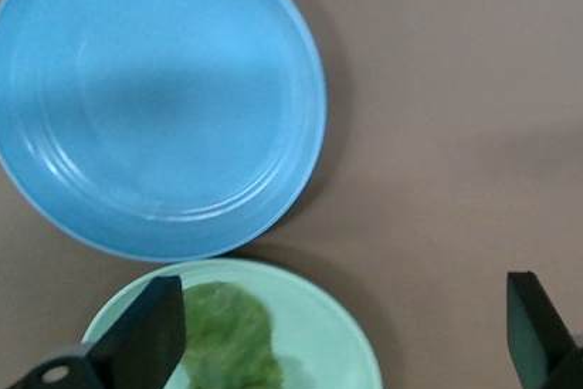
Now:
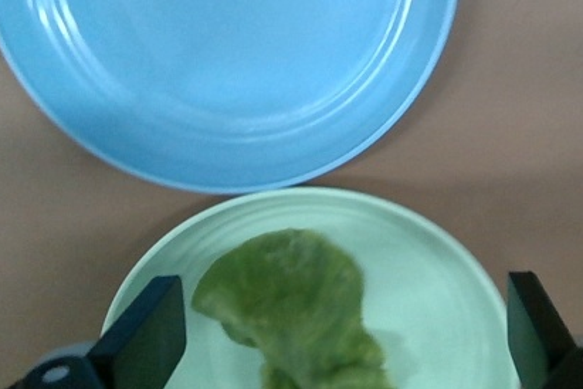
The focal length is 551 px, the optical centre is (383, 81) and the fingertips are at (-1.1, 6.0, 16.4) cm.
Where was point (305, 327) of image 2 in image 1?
[221, 357]
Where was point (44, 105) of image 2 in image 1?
[29, 196]
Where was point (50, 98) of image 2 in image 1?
[34, 191]
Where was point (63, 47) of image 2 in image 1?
[46, 153]
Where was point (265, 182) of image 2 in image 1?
[195, 253]
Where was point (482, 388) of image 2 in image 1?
out of view
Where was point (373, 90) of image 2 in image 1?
[274, 184]
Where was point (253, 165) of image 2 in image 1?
[186, 239]
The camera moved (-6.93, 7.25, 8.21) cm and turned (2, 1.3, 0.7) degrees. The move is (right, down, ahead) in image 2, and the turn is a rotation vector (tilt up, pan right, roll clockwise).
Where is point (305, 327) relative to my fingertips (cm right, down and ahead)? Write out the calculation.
In image 1: (221, 357)
Lens distortion: small
With the camera's turn undone = (221, 357) rotated by (-2, -1.3, -0.7) degrees = (208, 386)
Parallax in x = 208 - 305 = -97 px
Pixels from centre = 208 - 383 = -175 px
Depth = (focal length · move right - pixels from centre · move ahead) / parallax = (551 · (-6.93) - (-175) · 8.21) / (-97) = (-3818.43 - (-1436.75)) / (-97) = -2381.68 / (-97) = 24.6 cm
Right of the camera = (x - centre x) · depth / focal length = (305 - 383) · 24.6 / 551 = -3.5 cm
Down from the camera = (y - centre y) · depth / focal length = (327 - 81) · 24.6 / 551 = 11.0 cm
From the fingertips = (right, down, depth) - fingertips = (-3.5, 11.0, 24.6) - (-1.1, 6.0, 16.4) = (-2.4, 5.0, 8.2) cm
Between the fingers? no
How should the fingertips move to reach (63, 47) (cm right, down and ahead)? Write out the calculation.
In image 1: (46, 153)
Lens distortion: small
With the camera's turn undone = (46, 153) rotated by (-2, -1.3, -0.7) degrees = (28, 178)
Parallax in y = 178 - 47 = 131 px
Pixels from centre = 178 - 81 = 97 px
Depth = (focal length · move down - pixels from centre · move ahead) / parallax = (551 · 7.25 - 97 · 8.21) / 131 = (3994.75 - 796.37) / 131 = 3198.38 / 131 = 24.4 cm
Right of the camera ≈ -14.4 cm
Down from the camera ≈ -1.5 cm
From the fingertips = (right, down, depth) - fingertips = (-14.4, -1.5, 24.4) - (-1.1, 6.0, 16.4) = (-13.3, -7.5, 8.0) cm
Between the fingers? no
